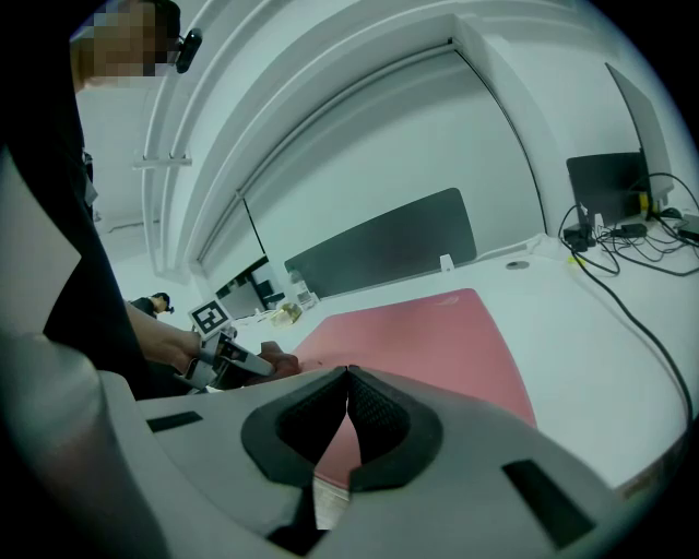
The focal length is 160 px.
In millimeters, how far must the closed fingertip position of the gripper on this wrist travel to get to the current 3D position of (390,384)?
42

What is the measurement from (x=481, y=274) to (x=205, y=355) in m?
0.642

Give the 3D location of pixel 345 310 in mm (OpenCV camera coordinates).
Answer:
(-12, 91, 557)

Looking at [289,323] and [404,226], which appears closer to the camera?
[404,226]

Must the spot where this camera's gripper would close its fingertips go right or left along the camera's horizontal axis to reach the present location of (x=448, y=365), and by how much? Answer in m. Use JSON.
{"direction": "right", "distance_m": 0.143}

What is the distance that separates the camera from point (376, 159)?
705 millimetres

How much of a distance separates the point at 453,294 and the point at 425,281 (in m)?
0.160

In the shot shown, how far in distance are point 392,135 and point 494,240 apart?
689 mm

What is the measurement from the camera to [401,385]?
0.243 feet

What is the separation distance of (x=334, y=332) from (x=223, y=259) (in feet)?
6.411

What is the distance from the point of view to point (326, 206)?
0.914 m

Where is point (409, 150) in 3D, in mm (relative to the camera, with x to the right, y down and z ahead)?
(279, -627, 625)

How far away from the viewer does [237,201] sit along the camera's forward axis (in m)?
1.222

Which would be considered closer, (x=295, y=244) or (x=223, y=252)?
(x=295, y=244)

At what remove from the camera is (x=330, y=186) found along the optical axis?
85.6 centimetres

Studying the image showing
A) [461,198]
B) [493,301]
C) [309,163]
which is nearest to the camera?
[493,301]

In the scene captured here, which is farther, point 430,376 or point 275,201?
point 275,201

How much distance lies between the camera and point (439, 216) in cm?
46.0

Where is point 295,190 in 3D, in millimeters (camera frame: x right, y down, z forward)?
(-348, -606, 960)

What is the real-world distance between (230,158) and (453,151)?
1.374 m

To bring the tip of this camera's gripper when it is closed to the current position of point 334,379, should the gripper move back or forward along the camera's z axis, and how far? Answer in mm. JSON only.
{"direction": "back", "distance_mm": 19}

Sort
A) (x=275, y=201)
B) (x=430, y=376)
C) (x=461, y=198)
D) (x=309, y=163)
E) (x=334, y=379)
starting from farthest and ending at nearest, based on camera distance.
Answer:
(x=275, y=201), (x=309, y=163), (x=461, y=198), (x=430, y=376), (x=334, y=379)

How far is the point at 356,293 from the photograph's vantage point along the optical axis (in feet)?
2.249

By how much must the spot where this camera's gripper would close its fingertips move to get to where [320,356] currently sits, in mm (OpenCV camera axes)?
(-56, 107, 240)

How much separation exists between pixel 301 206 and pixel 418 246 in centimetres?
79.6

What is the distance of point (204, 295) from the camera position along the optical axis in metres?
2.059

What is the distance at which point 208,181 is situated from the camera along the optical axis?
1031 millimetres
